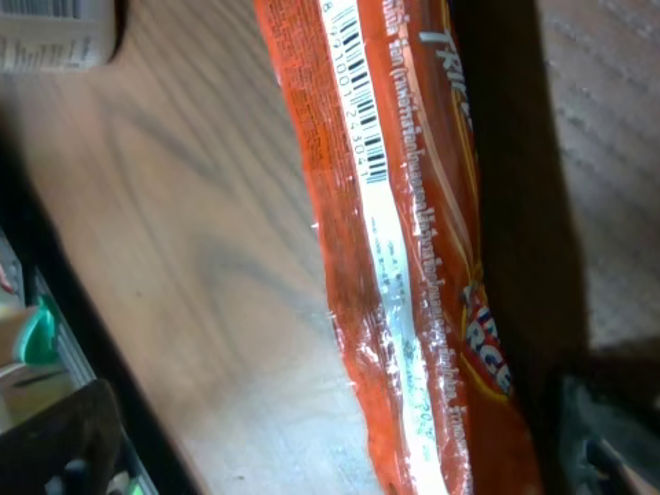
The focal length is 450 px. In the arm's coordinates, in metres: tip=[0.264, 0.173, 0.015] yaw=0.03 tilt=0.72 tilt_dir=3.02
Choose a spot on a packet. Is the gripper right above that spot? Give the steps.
Packet: at (363, 52)
Where the gripper would land: (361, 385)
Error right in the picture ≈ 0.001 m
Error up in the picture ≈ 0.070 m
Picture right, in the arm's axes = (cos(yaw), sin(yaw)) = (cos(0.03), sin(0.03)) = (1.000, 0.030)
Picture up, in the arm's axes = (-sin(yaw), cos(yaw)) = (-0.030, 1.000)
Move = error right * picture right + error up * picture up = 0.001 * (1.000, 0.030) + 0.070 * (-0.030, 1.000) = (-0.001, 0.070) m
New position = tip + move = (0.264, 0.173) + (-0.001, 0.070) = (0.263, 0.243) m
Length of the move = sqrt((-0.001)^2 + 0.070^2) = 0.070 m
Lined up (within 0.02 m)? 0.070 >= 0.02, so no
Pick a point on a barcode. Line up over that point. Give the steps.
Barcode: at (359, 109)
Where the gripper would land: (361, 385)
Error right in the picture ≈ 0.001 m
Error up in the picture ≈ 0.061 m
Picture right, in the arm's axes = (cos(yaw), sin(yaw)) = (cos(0.03), sin(0.03)) = (1.000, 0.030)
Picture up, in the arm's axes = (-sin(yaw), cos(yaw)) = (-0.030, 1.000)
Move = error right * picture right + error up * picture up = 0.001 * (1.000, 0.030) + 0.061 * (-0.030, 1.000) = (-0.001, 0.061) m
New position = tip + move = (0.264, 0.173) + (-0.001, 0.061) = (0.263, 0.234) m
Length of the move = sqrt((-0.001)^2 + 0.061^2) = 0.061 m
Lined up before moving (within 0.02 m)? 0.061 >= 0.02, so no
